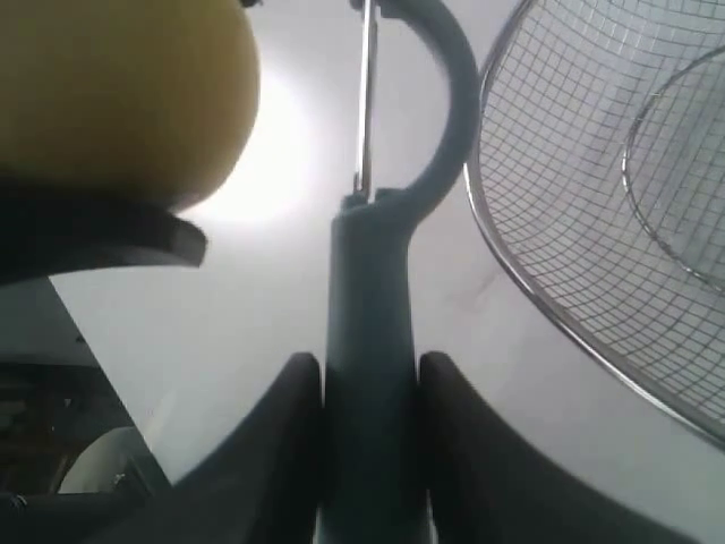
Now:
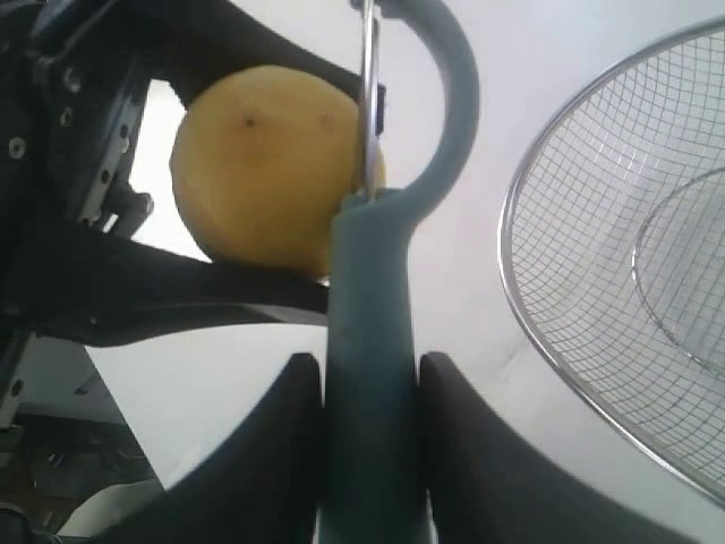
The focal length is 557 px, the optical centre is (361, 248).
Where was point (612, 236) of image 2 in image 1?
[599, 136]
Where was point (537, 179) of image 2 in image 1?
[509, 73]
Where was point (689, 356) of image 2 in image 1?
[688, 271]
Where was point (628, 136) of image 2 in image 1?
[617, 14]
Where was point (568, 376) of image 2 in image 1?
[545, 305]
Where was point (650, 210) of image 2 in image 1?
[644, 102]
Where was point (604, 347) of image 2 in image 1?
[588, 266]
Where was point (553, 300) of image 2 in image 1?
[529, 217]
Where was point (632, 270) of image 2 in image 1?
[623, 174]
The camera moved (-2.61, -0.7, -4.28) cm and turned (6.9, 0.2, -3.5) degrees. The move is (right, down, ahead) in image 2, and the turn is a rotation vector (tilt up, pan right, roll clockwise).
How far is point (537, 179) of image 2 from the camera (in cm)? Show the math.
Same point in image 1: (509, 73)
Lens distortion: small
Without the rotation = (509, 73) rotated by (-6.9, -0.2, 3.5) degrees = (511, 153)
Shift in x = 511 - 537 = -26 px
Pixels from centre = 511 - 361 = 150 px
Depth = (focal length * move right - pixels from centre * move ahead) / shift = (557 * (-2.61) - 150 * (-4.28)) / (-26) = (-1453.77 - (-642)) / (-26) = -811.77 / (-26) = 31.2 cm
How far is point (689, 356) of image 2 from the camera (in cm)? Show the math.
Same point in image 1: (688, 271)
Lens distortion: small
Without the rotation = (688, 271) rotated by (-6.9, -0.2, 3.5) degrees = (686, 359)
Shift in x = 686 - 689 = -3 px, too small to triangulate
Estimated depth: about 27.4 cm
